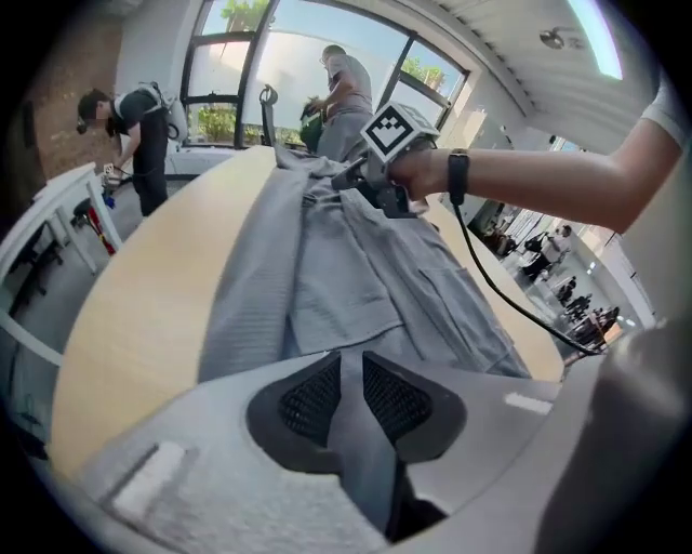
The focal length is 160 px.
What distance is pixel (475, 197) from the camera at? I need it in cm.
178.6 centimetres
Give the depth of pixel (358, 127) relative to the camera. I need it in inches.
37.3 inches
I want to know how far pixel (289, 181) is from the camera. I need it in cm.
31.5 centimetres
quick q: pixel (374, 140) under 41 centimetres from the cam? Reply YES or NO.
YES
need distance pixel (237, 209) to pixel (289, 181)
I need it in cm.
14.2 centimetres
